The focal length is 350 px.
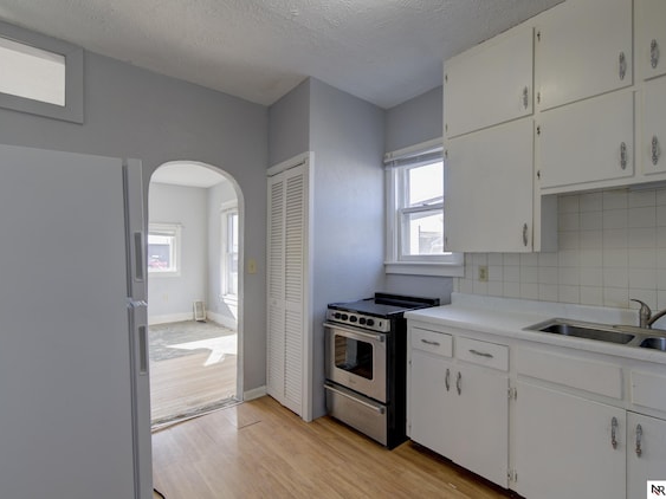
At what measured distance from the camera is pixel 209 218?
22.2ft

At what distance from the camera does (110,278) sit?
4.61 ft

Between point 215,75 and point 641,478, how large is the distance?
3.50 m

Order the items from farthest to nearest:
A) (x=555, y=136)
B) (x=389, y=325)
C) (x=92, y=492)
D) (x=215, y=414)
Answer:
1. (x=215, y=414)
2. (x=389, y=325)
3. (x=555, y=136)
4. (x=92, y=492)

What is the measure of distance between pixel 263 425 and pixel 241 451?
1.16 feet

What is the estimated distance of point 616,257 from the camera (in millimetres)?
1972

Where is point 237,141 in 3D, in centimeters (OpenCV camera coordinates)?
(-86, -98, 314)

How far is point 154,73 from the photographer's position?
8.90 ft

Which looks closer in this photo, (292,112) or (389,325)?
(389,325)

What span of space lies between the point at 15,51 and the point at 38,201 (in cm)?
171

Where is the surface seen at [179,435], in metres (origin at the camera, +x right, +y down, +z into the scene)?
(-1.13, 1.37, 2.57)

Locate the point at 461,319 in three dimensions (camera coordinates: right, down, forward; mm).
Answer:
(790, 430, 2105)

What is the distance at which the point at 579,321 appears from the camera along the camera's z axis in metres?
2.07

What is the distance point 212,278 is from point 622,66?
6.43 metres

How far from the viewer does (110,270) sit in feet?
4.61

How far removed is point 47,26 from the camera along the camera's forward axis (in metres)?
2.17

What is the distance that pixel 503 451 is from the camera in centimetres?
186

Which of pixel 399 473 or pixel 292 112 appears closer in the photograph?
pixel 399 473

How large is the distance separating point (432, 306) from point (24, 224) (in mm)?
2448

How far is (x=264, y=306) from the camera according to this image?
10.7ft

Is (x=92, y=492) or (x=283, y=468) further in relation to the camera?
(x=283, y=468)

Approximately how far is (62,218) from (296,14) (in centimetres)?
166

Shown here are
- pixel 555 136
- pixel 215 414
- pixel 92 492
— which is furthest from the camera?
pixel 215 414
